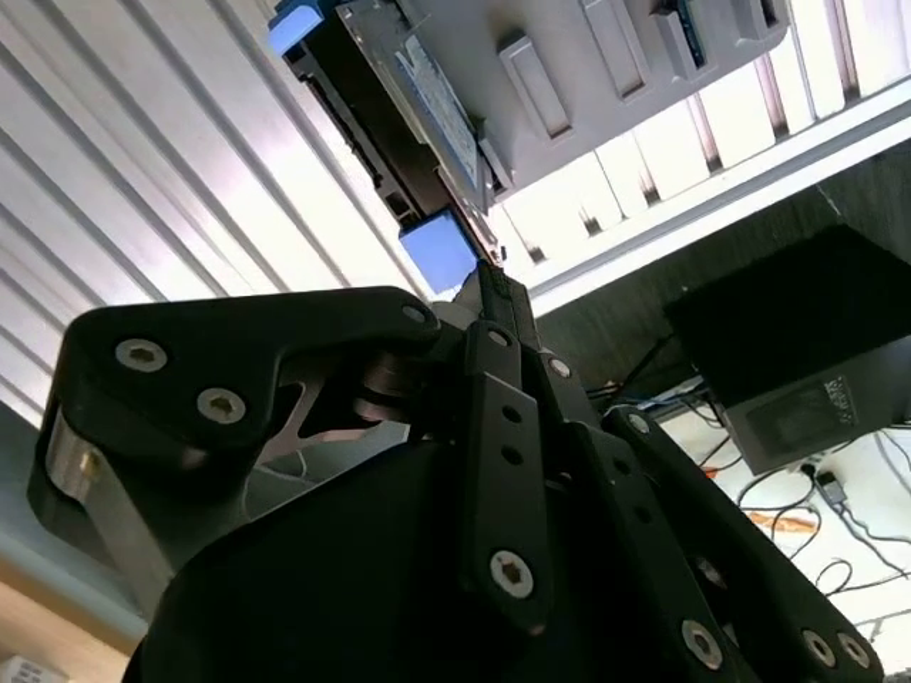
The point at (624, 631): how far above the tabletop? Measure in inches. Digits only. 12
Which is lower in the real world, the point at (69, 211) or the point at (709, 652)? point at (69, 211)
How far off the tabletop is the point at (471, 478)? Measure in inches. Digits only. 11
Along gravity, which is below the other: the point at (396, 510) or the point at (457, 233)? point at (457, 233)
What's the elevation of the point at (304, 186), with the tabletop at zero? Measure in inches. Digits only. 0
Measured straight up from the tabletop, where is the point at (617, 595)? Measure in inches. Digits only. 12
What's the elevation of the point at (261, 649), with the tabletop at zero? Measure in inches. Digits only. 12
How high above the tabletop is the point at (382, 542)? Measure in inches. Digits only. 12
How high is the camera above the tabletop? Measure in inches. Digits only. 13
